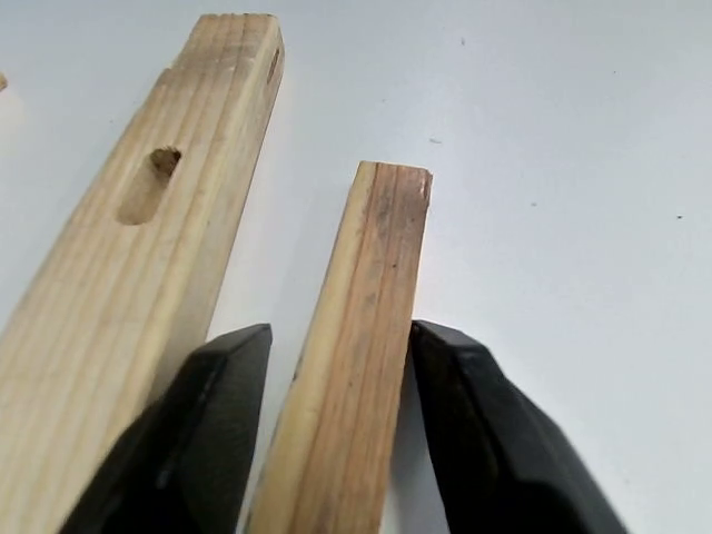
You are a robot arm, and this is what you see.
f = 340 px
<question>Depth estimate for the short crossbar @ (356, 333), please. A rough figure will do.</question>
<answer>Somewhere near 8 centimetres.</answer>
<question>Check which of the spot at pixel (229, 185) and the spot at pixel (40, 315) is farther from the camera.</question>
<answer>Probably the spot at pixel (229, 185).</answer>
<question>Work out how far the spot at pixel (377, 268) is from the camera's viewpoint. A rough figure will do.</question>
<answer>Looks like 9 centimetres.</answer>
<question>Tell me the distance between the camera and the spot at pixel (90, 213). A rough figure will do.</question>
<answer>Roughly 10 centimetres.</answer>
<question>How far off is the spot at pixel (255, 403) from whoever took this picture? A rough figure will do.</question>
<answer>Somewhere near 9 centimetres.</answer>
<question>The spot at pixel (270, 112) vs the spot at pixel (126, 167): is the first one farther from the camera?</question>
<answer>yep</answer>
